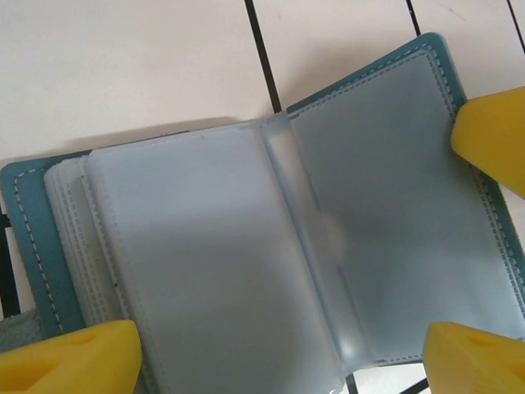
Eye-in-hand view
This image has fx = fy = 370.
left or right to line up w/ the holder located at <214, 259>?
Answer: left
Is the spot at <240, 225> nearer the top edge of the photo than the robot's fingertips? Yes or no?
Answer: Yes.
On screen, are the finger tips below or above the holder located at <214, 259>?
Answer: Below.
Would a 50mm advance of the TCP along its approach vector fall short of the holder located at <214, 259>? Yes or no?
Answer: No.
